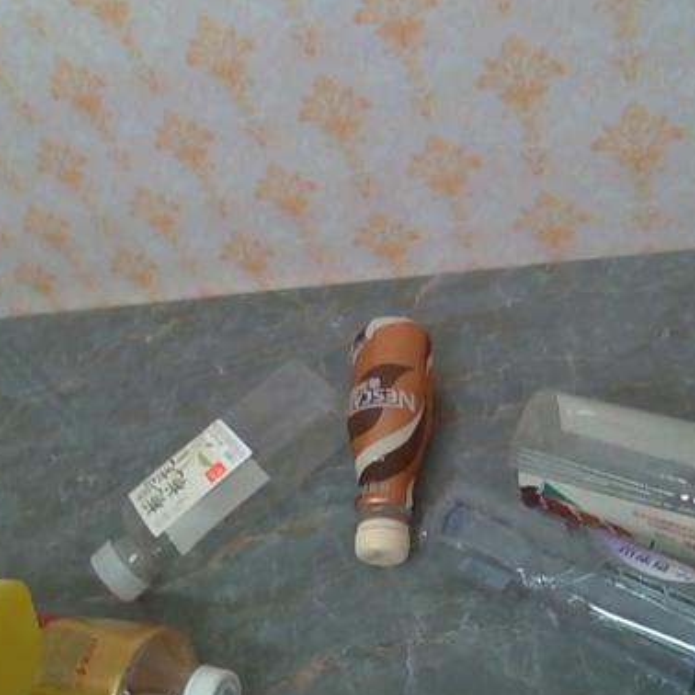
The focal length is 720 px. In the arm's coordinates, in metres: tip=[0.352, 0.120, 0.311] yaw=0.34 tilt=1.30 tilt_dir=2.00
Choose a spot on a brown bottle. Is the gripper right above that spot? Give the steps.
Brown bottle: pixel (388, 427)
Where the gripper would land: below the image
Offset right in the image ≈ -0.085 m
Offset up in the image ≈ 0.256 m
Image right, in the arm's axes = (cos(yaw), sin(yaw)) = (cos(0.34), sin(0.34)) = (0.943, 0.333)
Image up, in the arm's axes = (-sin(yaw), cos(yaw)) = (-0.333, 0.943)
Move = offset right × image right + offset up × image up = -0.085 × (0.943, 0.333) + 0.256 × (-0.333, 0.943) = (-0.165, 0.213) m
Goal = tip + move = (0.352, 0.120) + (-0.165, 0.213) = (0.187, 0.333) m
Distance to move = √((-0.165)² + 0.213²) = 0.269 m
Lined up (within 0.02 m)? 0.269 ≥ 0.02, so no
